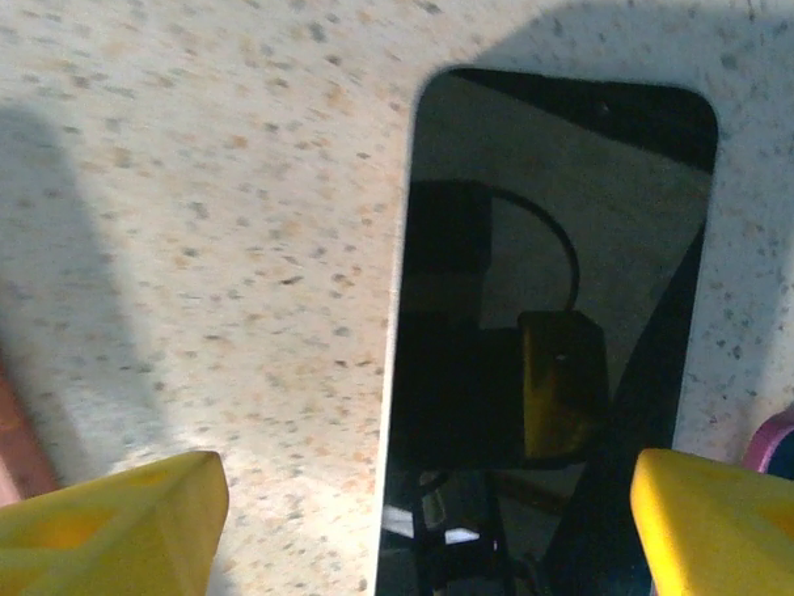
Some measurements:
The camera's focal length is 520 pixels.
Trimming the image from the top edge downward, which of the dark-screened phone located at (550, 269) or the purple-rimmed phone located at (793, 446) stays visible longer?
the purple-rimmed phone
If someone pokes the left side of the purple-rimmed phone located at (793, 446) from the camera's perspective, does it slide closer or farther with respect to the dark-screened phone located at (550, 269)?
farther
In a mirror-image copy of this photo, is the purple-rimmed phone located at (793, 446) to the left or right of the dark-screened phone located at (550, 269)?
left
